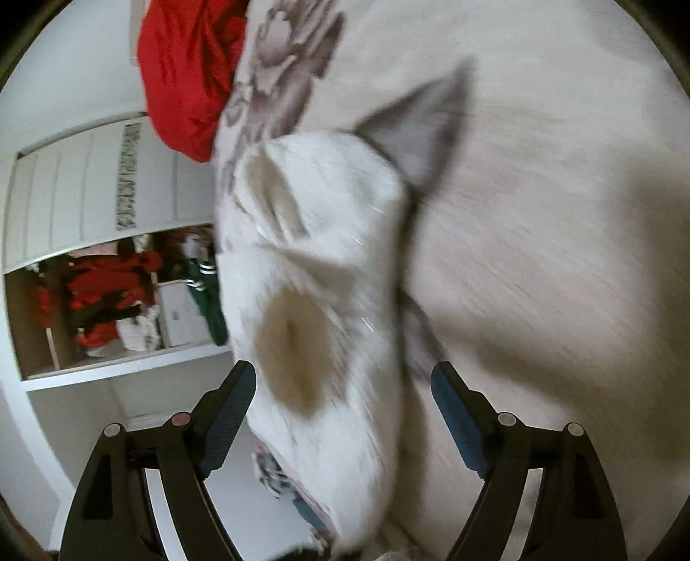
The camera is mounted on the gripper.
Need depth of the point at (162, 171) from the camera.
roughly 139.0 cm
Which is farther away in this picture, the point at (177, 181) or the point at (196, 106)?
the point at (177, 181)
How far off is the point at (162, 171) from the point at (226, 129)?
roughly 133.1 cm
the point at (190, 122) vs the point at (226, 129), which is further away
the point at (190, 122)
The point at (192, 170) vs the point at (183, 133): is the first one nearer the camera?
nope
